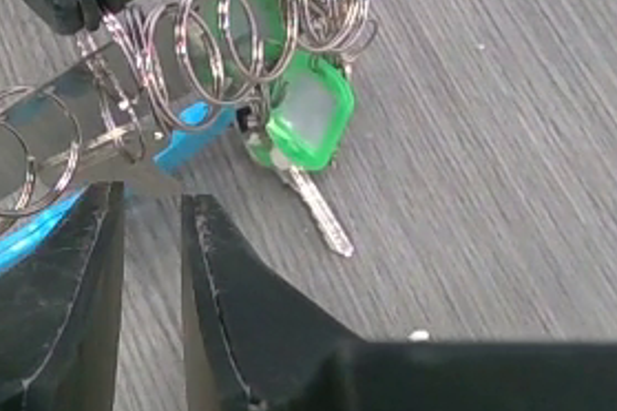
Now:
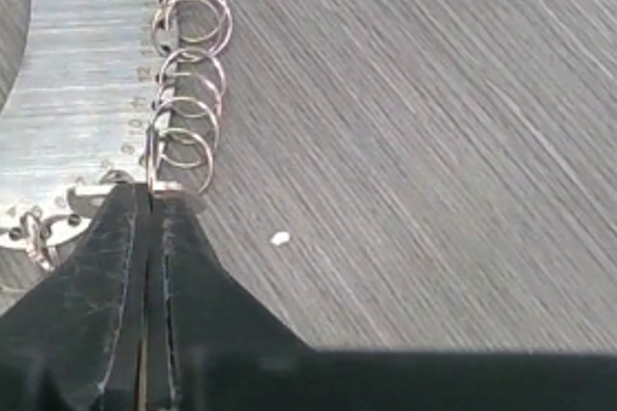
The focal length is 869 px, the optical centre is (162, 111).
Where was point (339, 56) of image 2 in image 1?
[510, 147]
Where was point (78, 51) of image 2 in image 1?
hidden
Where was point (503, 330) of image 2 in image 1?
out of view
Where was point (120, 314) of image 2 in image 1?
on the gripper
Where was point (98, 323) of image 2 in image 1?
on the gripper
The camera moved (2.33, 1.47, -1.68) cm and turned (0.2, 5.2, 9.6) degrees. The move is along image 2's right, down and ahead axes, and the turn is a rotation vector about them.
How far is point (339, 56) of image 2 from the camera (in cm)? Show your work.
In image 1: (510, 147)
Lens distortion: small
Corrected for the turn = (510, 147) rotated by (-0.2, -5.2, -9.6) degrees = (423, 99)
Disparity in x = 423 − 339 = 84 px
Pixels from centre = 423 − 162 = 261 px
Depth = (focal length × move right − pixels from centre × move ahead) / disparity = (869 × 2.33 − 261 × (-1.68)) / 84 = (2024.77 − (-438.48)) / 84 = 2463.25 / 84 = 29.3 cm
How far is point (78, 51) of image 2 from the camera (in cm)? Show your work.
In image 1: hidden, so can't triangulate
Depth ≈ 28.8 cm
